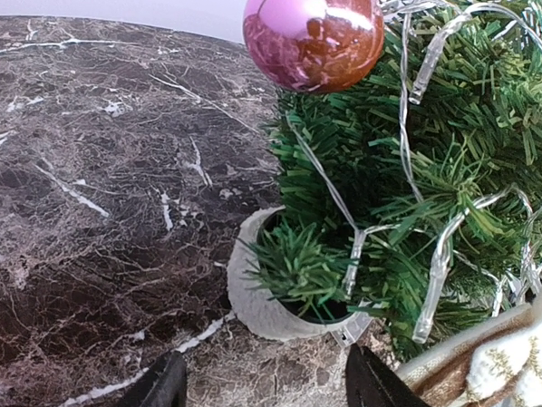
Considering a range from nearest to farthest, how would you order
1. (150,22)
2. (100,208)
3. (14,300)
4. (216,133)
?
(14,300) → (100,208) → (216,133) → (150,22)

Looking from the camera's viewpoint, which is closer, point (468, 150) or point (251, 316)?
point (468, 150)

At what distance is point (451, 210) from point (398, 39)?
0.205 ft

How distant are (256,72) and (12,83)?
0.398 meters

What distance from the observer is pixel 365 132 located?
12.2 cm

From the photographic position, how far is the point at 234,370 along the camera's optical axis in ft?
0.695

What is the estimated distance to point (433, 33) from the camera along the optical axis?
0.085 metres

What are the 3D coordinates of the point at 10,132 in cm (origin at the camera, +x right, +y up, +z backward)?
(-24.5, 6.6, -21.5)

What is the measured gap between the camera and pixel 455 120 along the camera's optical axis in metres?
0.097

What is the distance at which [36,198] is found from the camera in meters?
0.203

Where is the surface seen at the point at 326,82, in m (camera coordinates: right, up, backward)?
(0.017, 0.037, -0.089)

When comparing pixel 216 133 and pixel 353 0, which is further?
pixel 216 133

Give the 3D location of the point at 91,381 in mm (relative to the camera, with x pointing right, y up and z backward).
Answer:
(-114, -115, -154)

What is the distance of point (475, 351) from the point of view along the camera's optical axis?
80mm

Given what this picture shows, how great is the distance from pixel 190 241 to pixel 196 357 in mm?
100

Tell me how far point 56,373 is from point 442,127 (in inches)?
9.66

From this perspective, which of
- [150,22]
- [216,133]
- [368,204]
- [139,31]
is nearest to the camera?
[368,204]

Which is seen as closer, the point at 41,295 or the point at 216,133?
the point at 41,295

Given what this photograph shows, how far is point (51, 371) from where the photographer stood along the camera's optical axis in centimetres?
14.3

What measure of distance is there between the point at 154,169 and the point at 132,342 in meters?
0.165

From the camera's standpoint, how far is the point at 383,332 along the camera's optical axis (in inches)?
12.31

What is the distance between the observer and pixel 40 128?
0.238 meters

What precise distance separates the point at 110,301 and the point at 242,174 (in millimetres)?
201
